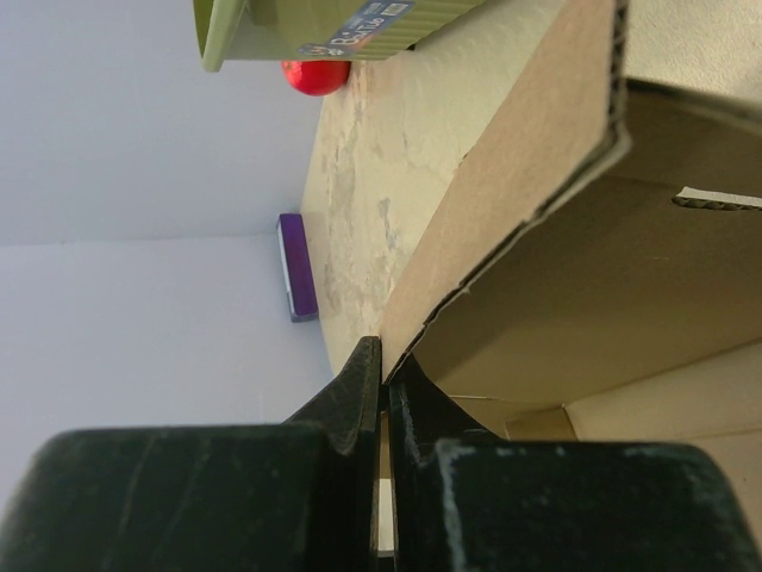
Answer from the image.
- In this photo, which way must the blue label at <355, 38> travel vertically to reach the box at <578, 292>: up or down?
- Down.
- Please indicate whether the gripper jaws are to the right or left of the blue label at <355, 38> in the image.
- Right.
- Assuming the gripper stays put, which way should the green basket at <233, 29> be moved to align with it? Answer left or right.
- Right.
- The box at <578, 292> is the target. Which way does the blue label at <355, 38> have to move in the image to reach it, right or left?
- Right.
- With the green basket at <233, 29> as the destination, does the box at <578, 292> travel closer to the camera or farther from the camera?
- Farther.
